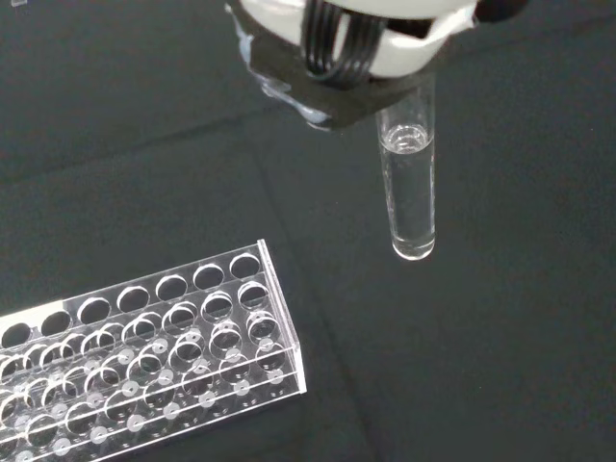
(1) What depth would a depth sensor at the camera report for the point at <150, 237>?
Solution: 478 mm
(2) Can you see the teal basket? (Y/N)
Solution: N
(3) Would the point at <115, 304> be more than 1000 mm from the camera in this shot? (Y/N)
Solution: N
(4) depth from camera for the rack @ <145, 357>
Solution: 413 mm
